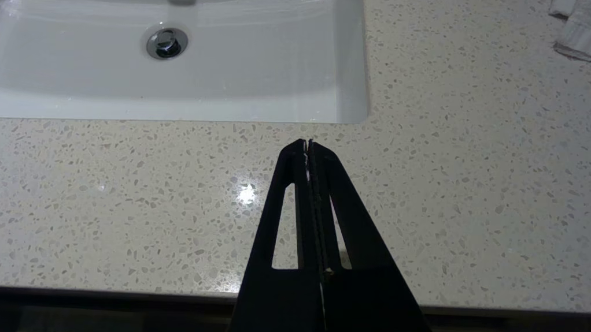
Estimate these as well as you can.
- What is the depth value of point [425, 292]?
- approximately 187 mm
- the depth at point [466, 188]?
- approximately 220 mm
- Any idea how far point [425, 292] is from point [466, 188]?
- approximately 69 mm
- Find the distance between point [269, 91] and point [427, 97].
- approximately 209 mm
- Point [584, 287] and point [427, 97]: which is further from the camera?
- point [427, 97]
